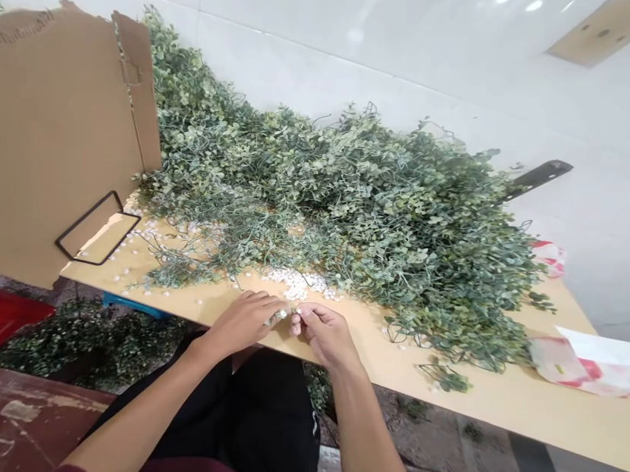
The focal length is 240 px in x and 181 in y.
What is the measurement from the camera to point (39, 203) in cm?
26.5

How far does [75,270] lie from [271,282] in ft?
1.111

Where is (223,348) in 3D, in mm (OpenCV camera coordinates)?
(-127, 207, 321)

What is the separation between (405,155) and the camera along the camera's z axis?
1.768 ft

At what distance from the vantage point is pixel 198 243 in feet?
1.434

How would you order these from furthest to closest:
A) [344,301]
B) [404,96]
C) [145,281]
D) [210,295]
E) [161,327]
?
[161,327]
[404,96]
[344,301]
[210,295]
[145,281]

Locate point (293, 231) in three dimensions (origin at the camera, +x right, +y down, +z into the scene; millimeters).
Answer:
(-54, -14, 567)

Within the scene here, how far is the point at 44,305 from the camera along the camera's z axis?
29.98 inches

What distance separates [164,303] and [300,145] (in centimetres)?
52.6

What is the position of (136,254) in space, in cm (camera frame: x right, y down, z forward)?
(-32.2, 4.7, 37.2)

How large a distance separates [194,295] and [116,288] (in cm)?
12.7

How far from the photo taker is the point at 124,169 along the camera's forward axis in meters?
0.359

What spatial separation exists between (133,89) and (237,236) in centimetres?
33.9

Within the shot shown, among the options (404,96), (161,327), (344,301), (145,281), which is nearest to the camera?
(145,281)

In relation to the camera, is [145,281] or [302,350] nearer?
[145,281]

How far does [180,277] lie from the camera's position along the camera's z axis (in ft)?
1.203

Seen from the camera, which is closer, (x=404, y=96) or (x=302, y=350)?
(x=302, y=350)

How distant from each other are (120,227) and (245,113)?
1.485 feet

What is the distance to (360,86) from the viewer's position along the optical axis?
546mm

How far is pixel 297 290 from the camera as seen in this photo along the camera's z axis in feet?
1.563

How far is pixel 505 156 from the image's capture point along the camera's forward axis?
2.209 feet

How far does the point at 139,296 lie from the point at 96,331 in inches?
32.54
